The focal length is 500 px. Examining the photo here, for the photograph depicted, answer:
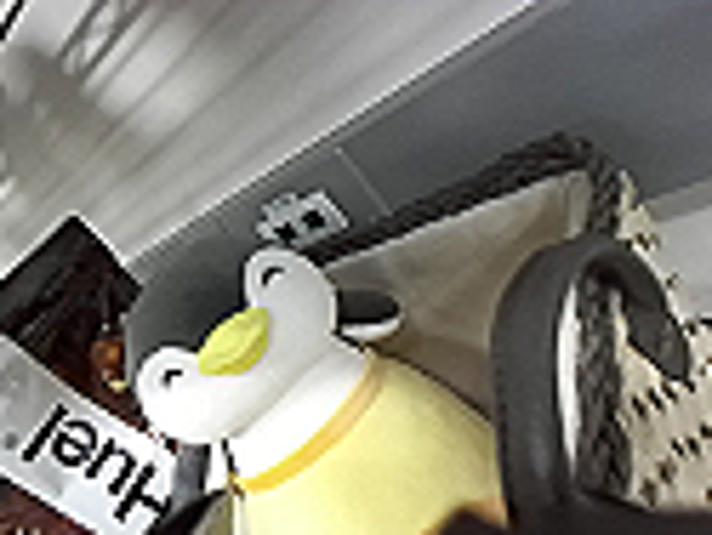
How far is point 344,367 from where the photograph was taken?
0.799ft

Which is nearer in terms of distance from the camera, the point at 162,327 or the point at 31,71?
the point at 162,327

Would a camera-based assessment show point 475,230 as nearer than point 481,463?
No

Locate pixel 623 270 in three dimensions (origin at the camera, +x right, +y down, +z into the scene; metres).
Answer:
(0.089, 0.001, 0.176)

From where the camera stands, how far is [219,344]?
0.219m

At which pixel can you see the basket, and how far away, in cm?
(680, 401), 20.7 cm

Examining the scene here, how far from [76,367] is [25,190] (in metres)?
0.302

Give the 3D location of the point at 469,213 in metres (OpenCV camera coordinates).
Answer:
(0.062, -0.030, 0.283)

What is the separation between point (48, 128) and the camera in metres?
0.449

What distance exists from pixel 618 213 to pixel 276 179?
22.9 centimetres

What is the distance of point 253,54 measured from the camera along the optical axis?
13.86 inches

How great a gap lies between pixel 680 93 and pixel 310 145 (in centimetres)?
23.2

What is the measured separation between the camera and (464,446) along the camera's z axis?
8.64 inches

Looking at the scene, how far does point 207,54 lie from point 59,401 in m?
0.265

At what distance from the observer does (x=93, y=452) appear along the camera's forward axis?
308 millimetres

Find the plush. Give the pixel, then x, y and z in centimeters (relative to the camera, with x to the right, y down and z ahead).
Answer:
(310, 412), at (-2.1, 6.8, 23.0)

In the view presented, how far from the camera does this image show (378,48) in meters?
0.331

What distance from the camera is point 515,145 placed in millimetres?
311

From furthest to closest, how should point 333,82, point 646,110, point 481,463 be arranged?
point 333,82
point 646,110
point 481,463
